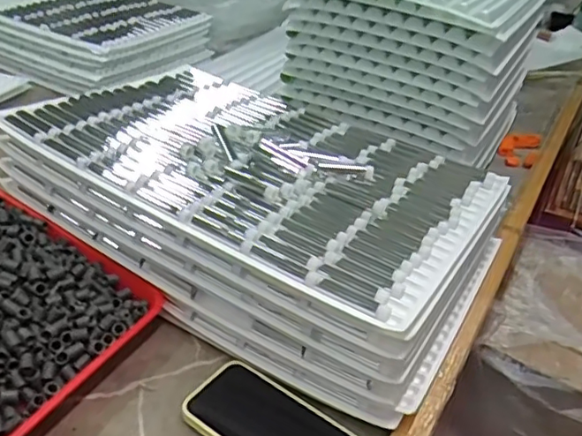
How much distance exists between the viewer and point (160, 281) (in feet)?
1.844

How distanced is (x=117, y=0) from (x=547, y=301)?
1.039m

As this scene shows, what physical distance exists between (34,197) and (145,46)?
532 mm

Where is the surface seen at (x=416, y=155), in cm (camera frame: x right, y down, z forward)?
(15.3, -7.6, 68.0)

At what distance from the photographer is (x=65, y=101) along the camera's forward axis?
666 millimetres

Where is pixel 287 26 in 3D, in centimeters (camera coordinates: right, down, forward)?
(-0.5, -28.1, 82.4)

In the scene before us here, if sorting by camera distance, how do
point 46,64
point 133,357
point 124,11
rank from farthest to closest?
point 124,11 → point 46,64 → point 133,357

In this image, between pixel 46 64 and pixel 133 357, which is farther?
pixel 46 64

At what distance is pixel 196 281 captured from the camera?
21.01 inches

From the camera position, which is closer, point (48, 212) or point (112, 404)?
point (112, 404)

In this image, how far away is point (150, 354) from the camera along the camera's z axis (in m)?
0.552

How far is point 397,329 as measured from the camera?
0.425 metres

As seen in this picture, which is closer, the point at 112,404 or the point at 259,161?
the point at 112,404

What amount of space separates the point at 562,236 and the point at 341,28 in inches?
25.27

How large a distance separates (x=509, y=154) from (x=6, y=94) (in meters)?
0.904

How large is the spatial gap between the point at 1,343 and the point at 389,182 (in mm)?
401

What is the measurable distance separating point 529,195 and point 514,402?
34.0 centimetres

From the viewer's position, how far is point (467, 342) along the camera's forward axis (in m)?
0.575

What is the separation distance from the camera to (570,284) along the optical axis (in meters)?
1.012

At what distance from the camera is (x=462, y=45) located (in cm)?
70.9

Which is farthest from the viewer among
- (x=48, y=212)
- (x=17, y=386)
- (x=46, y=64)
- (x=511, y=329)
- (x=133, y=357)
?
(x=46, y=64)

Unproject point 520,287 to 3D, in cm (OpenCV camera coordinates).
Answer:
(41.2, 12.5, 99.2)

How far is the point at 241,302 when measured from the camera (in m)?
0.511
